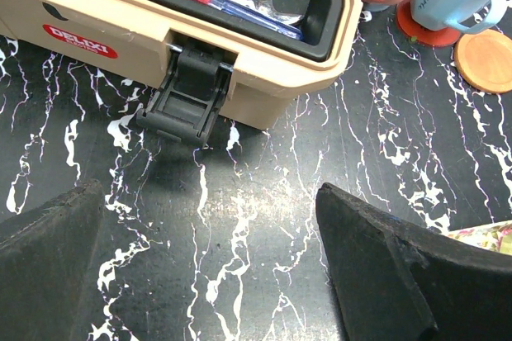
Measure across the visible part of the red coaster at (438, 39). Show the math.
Actual size ≈ 8.1 cm
Opposite edges: (396, 12), (451, 45)
Apparent size = √((451 - 396)² + (45 - 12)²) = 64 px
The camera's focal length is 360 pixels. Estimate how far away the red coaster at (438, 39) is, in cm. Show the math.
Depth = focal length · actual size / apparent size = 360 · 8.1 / 64 = 45.6 cm
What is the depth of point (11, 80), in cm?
40.3
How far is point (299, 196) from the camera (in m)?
0.388
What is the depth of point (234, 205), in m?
0.381
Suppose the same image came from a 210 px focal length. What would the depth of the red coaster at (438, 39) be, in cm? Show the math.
Depth = focal length · actual size / apparent size = 210 · 8.1 / 64 = 26.6 cm
